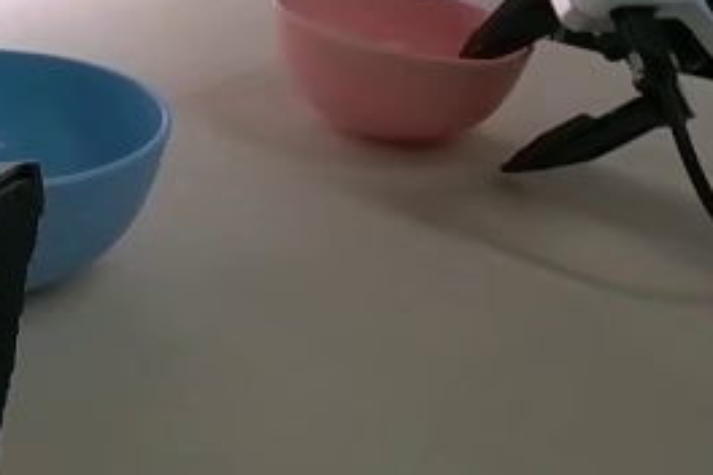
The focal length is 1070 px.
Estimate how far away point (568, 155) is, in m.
0.466
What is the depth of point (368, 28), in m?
0.585
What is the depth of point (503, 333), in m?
0.359
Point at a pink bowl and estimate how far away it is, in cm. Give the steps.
Location: (395, 90)
Opposite edges: (279, 44), (513, 83)
Size in pixels = sqrt((513 - 279)^2 + (83 - 44)^2) = 237 px
Actual size: about 11.1 cm
Depth = focal length * actual size / size in pixels = 1070 * 11.1 / 237 = 50.1 cm
